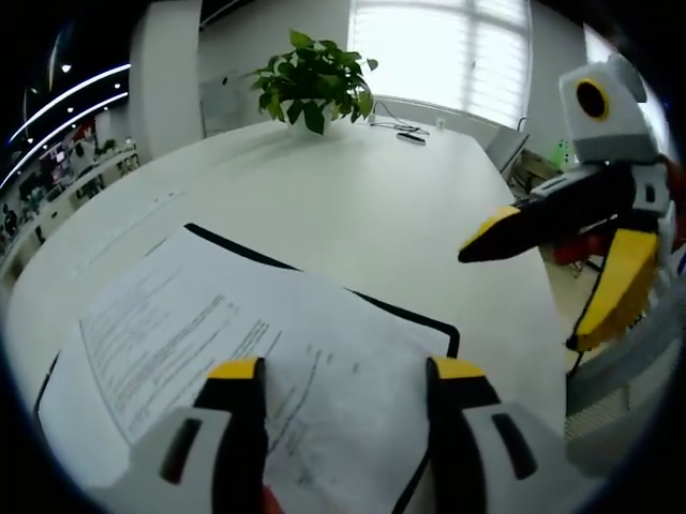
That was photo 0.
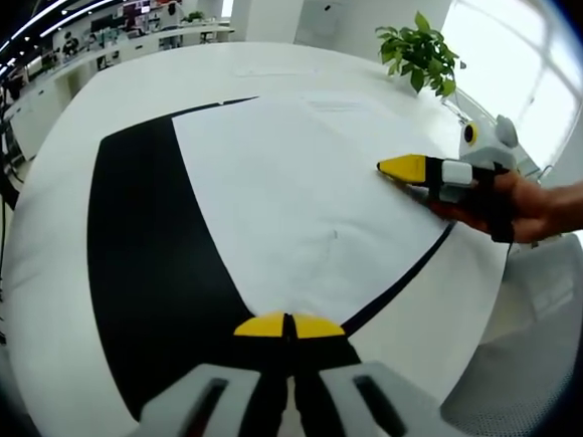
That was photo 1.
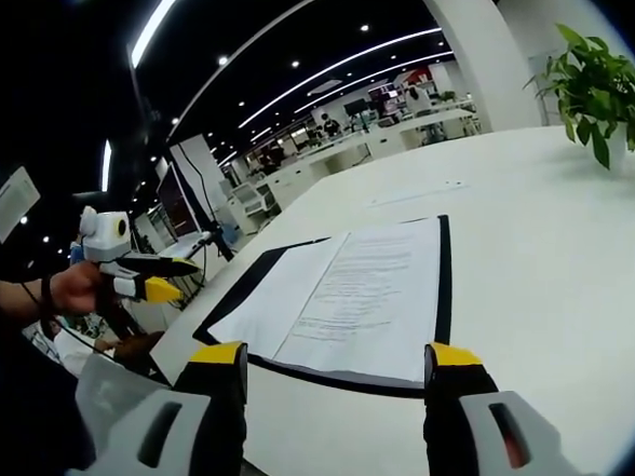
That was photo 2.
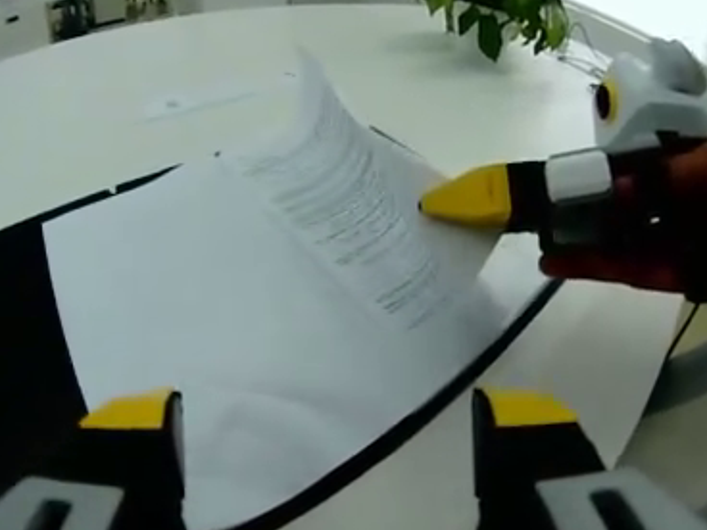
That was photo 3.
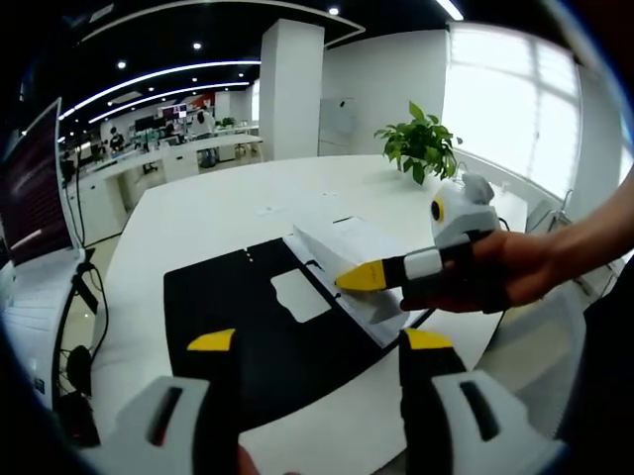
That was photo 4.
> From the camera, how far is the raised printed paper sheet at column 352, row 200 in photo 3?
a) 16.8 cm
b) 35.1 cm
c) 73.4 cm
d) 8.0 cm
b
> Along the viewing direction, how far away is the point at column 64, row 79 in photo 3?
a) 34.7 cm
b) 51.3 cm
b
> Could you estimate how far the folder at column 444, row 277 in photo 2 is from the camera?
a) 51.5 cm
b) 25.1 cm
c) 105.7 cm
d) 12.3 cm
b
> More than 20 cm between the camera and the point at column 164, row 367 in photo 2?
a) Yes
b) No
a
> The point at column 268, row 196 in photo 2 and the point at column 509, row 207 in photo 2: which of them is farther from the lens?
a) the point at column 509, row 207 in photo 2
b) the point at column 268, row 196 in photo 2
b
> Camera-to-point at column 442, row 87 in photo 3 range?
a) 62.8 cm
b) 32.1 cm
a
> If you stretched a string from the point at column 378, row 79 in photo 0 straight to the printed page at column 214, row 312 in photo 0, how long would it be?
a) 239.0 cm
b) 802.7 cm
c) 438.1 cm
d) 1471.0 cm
a
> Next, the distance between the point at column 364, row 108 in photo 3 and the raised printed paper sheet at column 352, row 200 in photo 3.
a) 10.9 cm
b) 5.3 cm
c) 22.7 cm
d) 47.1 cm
c
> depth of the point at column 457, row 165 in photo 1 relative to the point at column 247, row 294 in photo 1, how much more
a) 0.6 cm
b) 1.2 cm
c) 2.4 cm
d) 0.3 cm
c
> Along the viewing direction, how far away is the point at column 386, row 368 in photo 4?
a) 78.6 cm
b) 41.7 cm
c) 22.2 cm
c
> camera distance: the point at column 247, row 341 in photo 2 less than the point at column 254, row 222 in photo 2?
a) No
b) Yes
b
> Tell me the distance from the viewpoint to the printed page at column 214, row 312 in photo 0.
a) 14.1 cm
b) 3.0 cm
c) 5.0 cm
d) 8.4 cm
a
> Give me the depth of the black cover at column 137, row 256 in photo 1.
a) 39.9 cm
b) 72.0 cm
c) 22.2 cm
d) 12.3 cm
d
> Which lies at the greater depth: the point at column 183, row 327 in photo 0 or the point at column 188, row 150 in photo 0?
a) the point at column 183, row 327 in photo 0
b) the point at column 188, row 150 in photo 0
b
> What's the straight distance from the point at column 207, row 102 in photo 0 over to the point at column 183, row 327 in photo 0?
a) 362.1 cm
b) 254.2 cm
a
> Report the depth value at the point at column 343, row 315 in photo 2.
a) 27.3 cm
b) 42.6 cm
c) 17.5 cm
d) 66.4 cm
a
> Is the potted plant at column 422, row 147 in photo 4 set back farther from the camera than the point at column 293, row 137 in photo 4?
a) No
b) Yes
a
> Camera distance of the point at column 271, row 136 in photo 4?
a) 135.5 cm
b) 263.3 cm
b
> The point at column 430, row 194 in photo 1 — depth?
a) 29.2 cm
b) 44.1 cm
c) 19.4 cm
c
